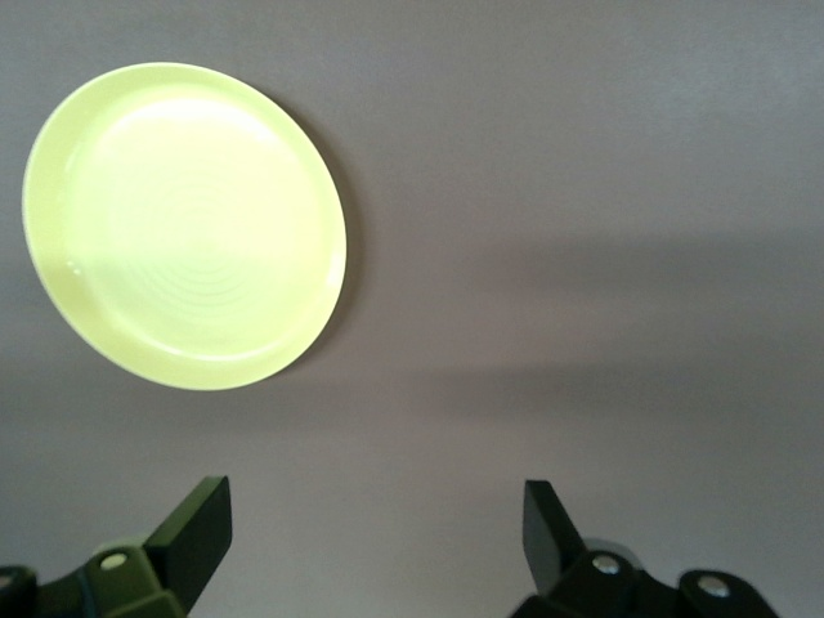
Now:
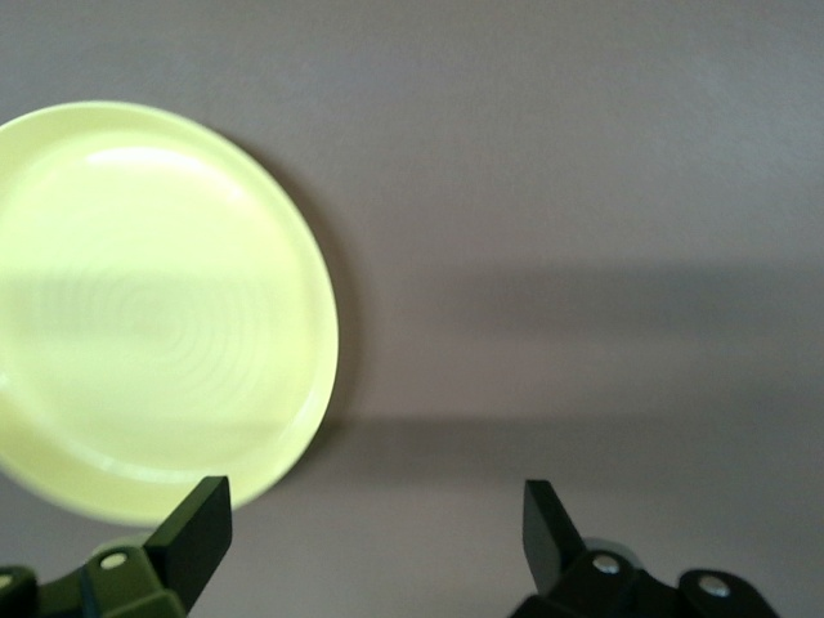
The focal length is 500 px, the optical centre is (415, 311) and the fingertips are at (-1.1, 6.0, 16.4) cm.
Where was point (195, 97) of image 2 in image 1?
[228, 56]
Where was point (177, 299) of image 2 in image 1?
[221, 220]
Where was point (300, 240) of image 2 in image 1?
[321, 181]
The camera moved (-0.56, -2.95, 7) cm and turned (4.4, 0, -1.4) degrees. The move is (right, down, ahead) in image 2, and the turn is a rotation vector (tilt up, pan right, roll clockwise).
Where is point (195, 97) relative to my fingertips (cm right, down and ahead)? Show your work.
Same point in image 1: (228, 56)
Lens distortion: small
With the camera's turn undone = (228, 56) rotated by (-4.4, 0, 1.4) degrees = (240, 98)
Disparity in x = 240 − 195 = 45 px
Pixels from centre = 240 − 415 = -175 px
Depth = (focal length × move right − pixels from centre × move ahead) / disparity = (500 × (-0.56) − (-175) × 7) / 45 = (-280 − (-1225)) / 45 = 945 / 45 = 21.0 cm
Right of the camera = (x − centre x) × depth / focal length = (195 − 415) × 21.0 / 500 = -9.2 cm
Down from the camera = (y − centre y) × depth / focal length = (97 − 311) × 21.0 / 500 = -9.0 cm
From the fingertips = (right, down, depth) − fingertips = (-9.2, -9.0, 21.0) − (-1.1, 6.0, 16.4) = (-8.1, -15.0, 4.6) cm
Between the fingers? no
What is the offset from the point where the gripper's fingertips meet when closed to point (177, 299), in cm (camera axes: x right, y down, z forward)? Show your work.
Same point in image 1: (221, 220)
Lens distortion: small
With the camera's turn undone = (221, 220) rotated by (-4.4, 0, 1.4) degrees = (225, 255)
Disparity in x = 225 − 177 = 48 px
Pixels from centre = 225 − 415 = -190 px
Depth = (focal length × move right − pixels from centre × move ahead) / disparity = (500 × (-0.56) − (-190) × 7) / 48 = (-280 − (-1330)) / 48 = 1050 / 48 = 21.9 cm
Right of the camera = (x − centre x) × depth / focal length = (177 − 415) × 21.9 / 500 = -10.4 cm
Down from the camera = (y − centre y) × depth / focal length = (299 − 311) × 21.9 / 500 = -0.5 cm
From the fingertips = (right, down, depth) − fingertips = (-10.4, -0.5, 21.9) − (-1.1, 6.0, 16.4) = (-9.3, -6.5, 5.5) cm
Between the fingers? no
